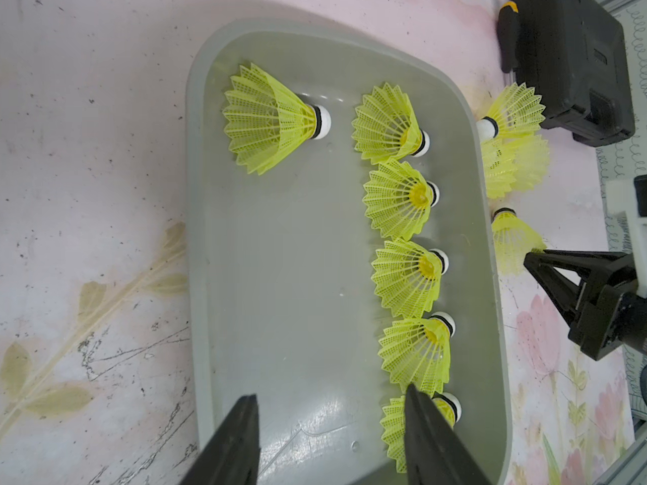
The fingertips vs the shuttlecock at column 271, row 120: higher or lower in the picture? lower
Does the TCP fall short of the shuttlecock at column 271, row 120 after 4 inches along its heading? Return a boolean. true
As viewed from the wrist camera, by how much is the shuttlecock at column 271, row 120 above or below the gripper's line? 1.7 inches up
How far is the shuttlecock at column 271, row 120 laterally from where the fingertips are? 1.6 inches left
